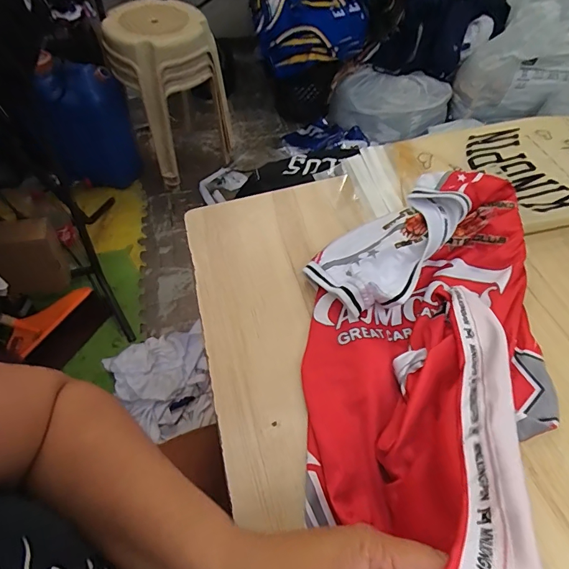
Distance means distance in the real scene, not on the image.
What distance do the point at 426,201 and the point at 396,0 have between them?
1.40 m

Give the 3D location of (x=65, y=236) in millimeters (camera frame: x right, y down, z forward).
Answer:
(-629, -137, 1180)

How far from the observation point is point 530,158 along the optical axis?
1.976 ft

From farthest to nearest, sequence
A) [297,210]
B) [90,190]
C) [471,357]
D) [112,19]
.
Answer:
[90,190], [112,19], [297,210], [471,357]

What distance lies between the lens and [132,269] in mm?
1351

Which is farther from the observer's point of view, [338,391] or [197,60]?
[197,60]

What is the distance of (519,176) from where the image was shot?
1.914ft

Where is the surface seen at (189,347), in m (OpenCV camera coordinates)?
(-0.262, 0.175, 1.127)

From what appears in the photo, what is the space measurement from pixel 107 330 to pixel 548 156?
112.7 centimetres

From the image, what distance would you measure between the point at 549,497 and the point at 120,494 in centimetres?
37.3

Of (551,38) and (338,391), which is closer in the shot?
(338,391)

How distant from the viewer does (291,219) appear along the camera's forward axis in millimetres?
595

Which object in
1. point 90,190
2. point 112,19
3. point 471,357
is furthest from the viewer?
point 90,190

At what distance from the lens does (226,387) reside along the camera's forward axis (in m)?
0.45

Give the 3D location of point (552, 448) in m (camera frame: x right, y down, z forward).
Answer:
(0.267, 0.163, 0.395)

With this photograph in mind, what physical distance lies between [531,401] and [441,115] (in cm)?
161.5

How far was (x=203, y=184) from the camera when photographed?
5.327 feet

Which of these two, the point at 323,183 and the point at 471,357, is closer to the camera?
the point at 471,357

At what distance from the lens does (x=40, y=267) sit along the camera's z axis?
3.596ft

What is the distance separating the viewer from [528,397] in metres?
0.42

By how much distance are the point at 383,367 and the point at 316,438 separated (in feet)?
0.34

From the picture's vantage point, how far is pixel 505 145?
2.043 feet

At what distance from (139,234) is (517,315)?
4.043 ft
